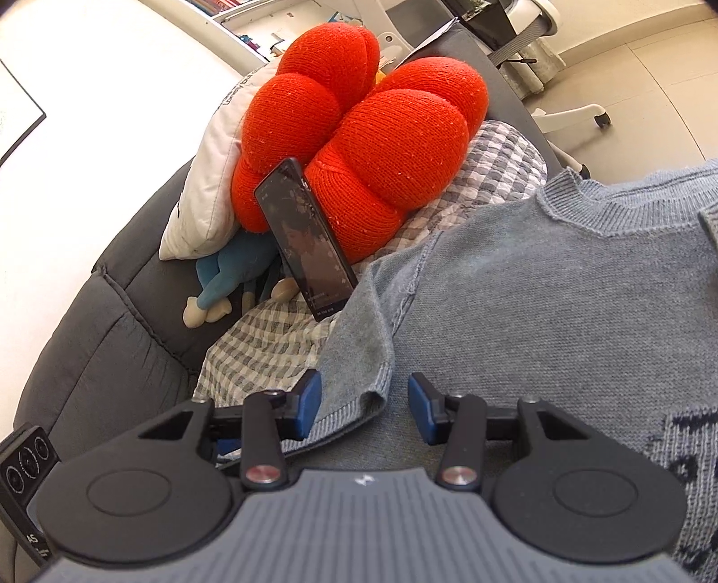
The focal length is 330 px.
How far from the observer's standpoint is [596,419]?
0.080 metres

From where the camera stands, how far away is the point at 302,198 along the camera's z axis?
299 millimetres

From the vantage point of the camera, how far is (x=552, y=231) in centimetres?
15.4

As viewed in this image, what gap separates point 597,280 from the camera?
111 mm

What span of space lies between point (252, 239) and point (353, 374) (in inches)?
17.81

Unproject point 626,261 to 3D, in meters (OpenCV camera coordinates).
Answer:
(0.108, -0.015, 0.104)

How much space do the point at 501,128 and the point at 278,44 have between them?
1.107 m

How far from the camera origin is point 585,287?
113mm

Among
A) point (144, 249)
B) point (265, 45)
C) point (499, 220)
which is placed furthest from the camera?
point (265, 45)

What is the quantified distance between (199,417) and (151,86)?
1306 mm

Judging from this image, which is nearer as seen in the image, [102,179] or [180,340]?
[180,340]

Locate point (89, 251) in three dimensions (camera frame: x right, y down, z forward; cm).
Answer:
(-78.2, -13.2, 71.5)

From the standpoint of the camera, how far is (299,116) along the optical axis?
321mm

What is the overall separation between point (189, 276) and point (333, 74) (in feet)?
1.637

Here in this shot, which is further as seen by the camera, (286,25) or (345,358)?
(286,25)

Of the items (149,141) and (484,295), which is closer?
(484,295)

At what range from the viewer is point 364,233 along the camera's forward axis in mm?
311

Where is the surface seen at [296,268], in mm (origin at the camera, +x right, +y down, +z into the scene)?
(-68, -30, 342)

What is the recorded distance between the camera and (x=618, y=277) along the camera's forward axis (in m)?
0.103

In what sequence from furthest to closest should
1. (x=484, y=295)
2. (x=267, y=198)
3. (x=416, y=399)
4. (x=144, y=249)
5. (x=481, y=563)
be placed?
(x=144, y=249), (x=267, y=198), (x=484, y=295), (x=416, y=399), (x=481, y=563)

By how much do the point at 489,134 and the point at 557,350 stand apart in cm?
40.4

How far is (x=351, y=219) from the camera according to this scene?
30.2 centimetres

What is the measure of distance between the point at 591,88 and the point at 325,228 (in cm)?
143.2
